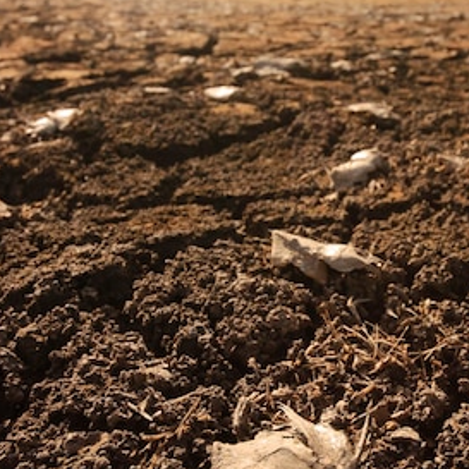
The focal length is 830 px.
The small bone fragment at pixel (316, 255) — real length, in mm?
Roughly 75 millimeters.
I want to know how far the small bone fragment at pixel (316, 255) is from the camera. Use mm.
Roughly 589 millimeters.
